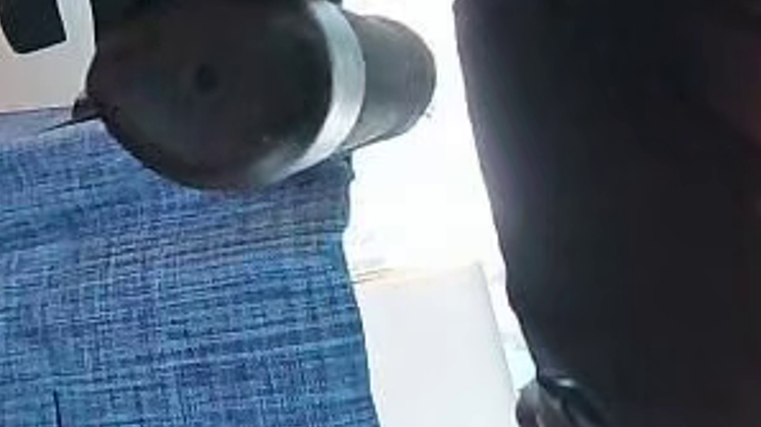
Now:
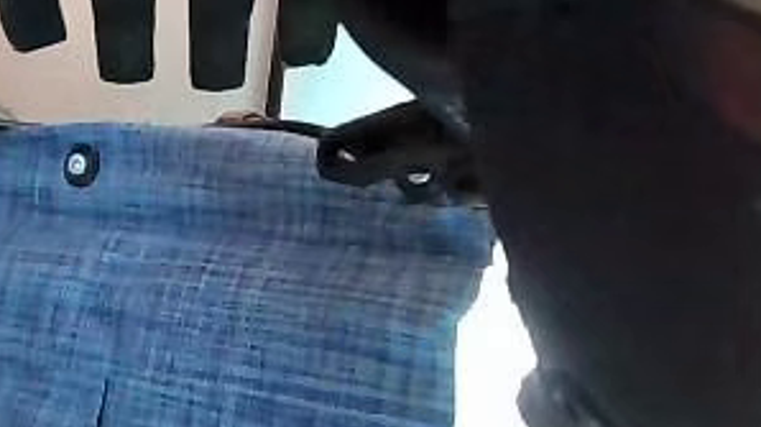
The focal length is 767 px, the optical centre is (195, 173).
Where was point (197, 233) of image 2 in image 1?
[91, 231]
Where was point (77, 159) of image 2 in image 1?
out of view
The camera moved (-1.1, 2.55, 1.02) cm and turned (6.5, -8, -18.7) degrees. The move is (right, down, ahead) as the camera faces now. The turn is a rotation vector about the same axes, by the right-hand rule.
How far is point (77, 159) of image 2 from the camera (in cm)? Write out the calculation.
In image 1: out of view, so can't triangulate
Depth ≈ 30.2 cm
